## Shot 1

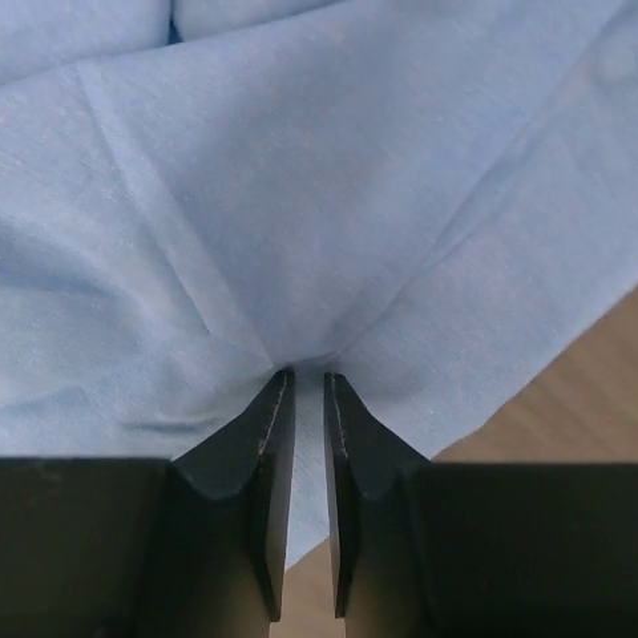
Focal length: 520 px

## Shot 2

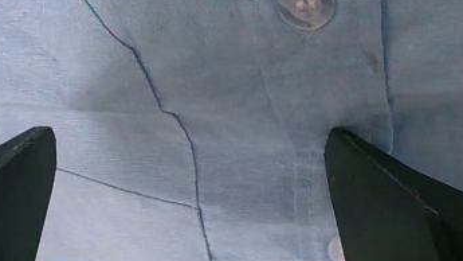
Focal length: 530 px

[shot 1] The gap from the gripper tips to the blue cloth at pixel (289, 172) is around 0.058 m.
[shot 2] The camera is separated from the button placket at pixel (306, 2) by 0.129 m.
